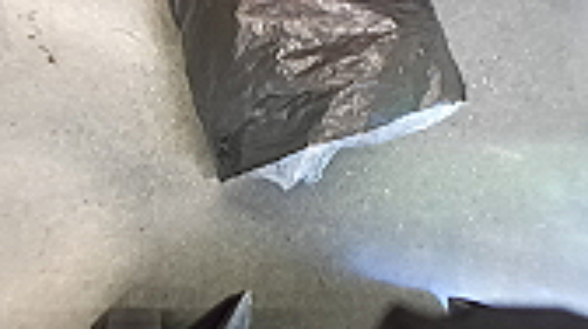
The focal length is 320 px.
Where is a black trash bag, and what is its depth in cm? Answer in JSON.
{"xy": [313, 71], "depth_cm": 25.2}
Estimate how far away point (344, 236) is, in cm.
52.1
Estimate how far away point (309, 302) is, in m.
0.49
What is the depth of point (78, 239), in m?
0.37
